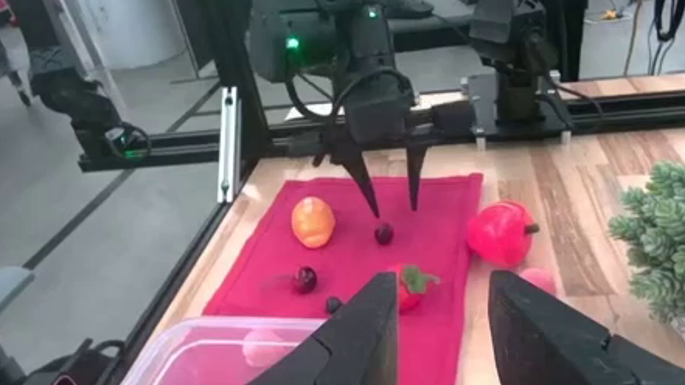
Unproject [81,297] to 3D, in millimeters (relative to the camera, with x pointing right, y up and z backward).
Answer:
(-935, -380, -1911)

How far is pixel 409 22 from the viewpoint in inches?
38.46

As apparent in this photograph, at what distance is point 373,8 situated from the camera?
0.46 m

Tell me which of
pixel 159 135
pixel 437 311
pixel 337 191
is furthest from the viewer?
pixel 159 135

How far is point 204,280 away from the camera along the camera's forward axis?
1.696ft

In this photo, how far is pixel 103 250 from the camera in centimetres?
215.1

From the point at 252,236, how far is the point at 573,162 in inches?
15.04

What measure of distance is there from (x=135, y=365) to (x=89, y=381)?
2.53 inches

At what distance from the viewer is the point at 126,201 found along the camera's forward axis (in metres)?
2.49

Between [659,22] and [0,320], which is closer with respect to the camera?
[659,22]

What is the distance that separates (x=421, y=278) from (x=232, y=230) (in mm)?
257

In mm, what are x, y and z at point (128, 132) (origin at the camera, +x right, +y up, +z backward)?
(-315, 88, -784)

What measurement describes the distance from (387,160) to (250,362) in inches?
13.90

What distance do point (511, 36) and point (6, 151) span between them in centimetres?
356.0

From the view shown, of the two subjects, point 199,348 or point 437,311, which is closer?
point 199,348

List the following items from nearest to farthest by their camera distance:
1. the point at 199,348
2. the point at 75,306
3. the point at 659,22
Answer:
1. the point at 199,348
2. the point at 659,22
3. the point at 75,306

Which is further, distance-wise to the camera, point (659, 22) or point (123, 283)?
point (123, 283)

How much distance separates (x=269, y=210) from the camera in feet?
1.99

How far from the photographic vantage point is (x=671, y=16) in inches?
49.88

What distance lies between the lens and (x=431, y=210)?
21.34 inches

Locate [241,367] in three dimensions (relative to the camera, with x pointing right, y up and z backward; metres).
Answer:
(-0.074, -0.130, -0.382)

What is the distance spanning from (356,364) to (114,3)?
4.46 metres

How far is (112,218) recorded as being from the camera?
2382 mm
